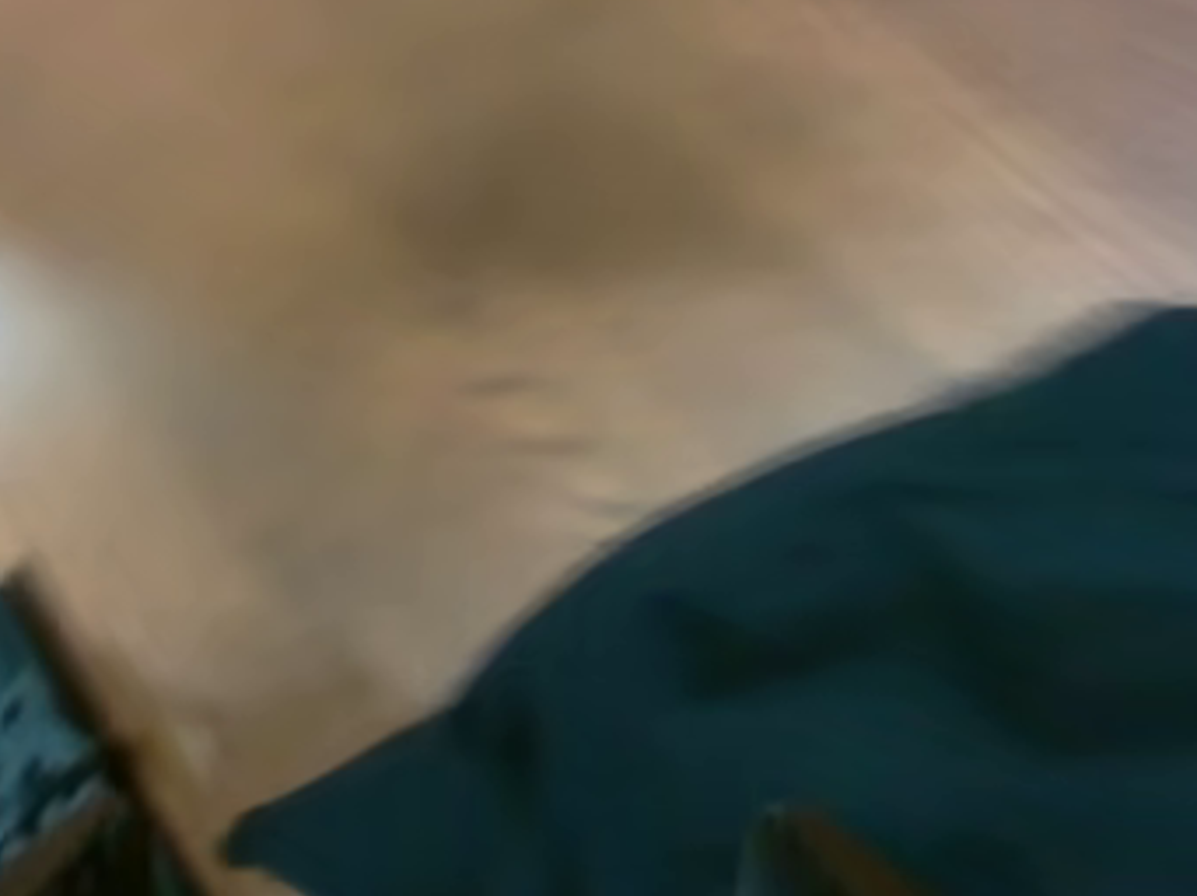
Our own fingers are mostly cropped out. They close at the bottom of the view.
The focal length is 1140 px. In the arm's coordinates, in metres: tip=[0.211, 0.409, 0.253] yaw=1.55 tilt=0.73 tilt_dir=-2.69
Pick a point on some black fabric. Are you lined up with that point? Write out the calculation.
Black fabric: pixel (1125, 628)
Going straight down, the gripper lands at: (784, 733)
Gap right in the picture ≈ 0.090 m
Gap up in the picture ≈ 0.029 m
Picture right, in the arm's axes = (cos(yaw), sin(yaw)) = (cos(1.55), sin(1.55)) = (0.021, 1.000)
Picture up, in the arm's axes = (-sin(yaw), cos(yaw)) = (-1.000, 0.021)
Move = gap right × picture right + gap up × picture up = 0.090 × (0.021, 1.000) + 0.029 × (-1.000, 0.021) = (-0.027, 0.091) m
Goal = tip + move = (0.211, 0.409) + (-0.027, 0.091) = (0.184, 0.500) m
Length of the move = √((-0.027)² + 0.091²) = 0.095 m
Lined up (within 0.02 m)? 0.095 ≥ 0.02, so no
